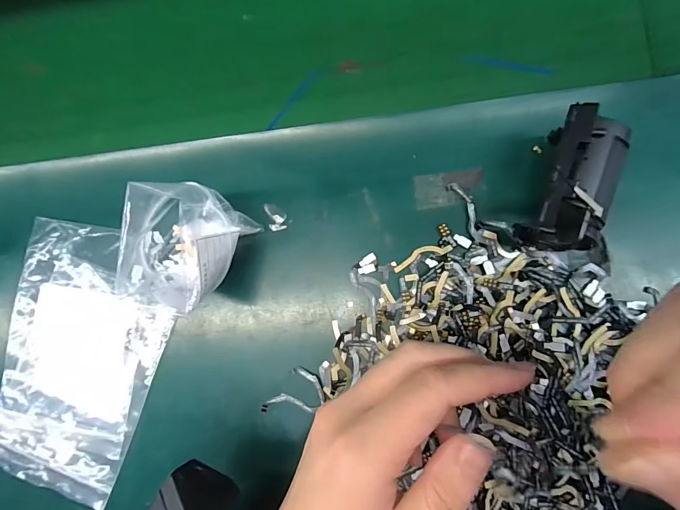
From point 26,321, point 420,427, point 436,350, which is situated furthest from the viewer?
point 26,321

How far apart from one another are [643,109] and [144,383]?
36.4cm

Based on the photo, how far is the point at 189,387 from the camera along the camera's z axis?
9.74 inches

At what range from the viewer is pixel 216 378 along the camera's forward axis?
0.246 metres

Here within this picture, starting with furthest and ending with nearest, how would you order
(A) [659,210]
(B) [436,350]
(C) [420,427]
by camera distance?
(A) [659,210] > (B) [436,350] > (C) [420,427]

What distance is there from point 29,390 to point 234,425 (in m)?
0.146

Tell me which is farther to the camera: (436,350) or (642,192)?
(642,192)

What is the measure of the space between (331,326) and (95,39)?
0.279 meters

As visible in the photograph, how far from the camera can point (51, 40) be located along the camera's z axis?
0.286 metres

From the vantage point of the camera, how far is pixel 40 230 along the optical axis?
0.270m

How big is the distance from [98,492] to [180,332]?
120 mm

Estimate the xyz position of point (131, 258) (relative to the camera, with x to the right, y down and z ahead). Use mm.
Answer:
(-112, 2, 202)

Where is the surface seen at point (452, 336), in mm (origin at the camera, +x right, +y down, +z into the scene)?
(66, 48, 217)

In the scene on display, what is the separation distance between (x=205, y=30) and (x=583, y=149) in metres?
0.273

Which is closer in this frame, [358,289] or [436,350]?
[436,350]

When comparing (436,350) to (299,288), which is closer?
(436,350)

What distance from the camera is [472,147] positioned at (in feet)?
0.785

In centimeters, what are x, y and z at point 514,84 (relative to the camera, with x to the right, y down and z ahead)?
(11.7, -11.4, 25.5)

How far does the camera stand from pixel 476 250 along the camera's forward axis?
0.231m

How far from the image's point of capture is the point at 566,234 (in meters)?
0.196

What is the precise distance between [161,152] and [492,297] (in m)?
0.241

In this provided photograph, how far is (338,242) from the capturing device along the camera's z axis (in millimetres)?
246

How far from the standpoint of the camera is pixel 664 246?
0.733 ft
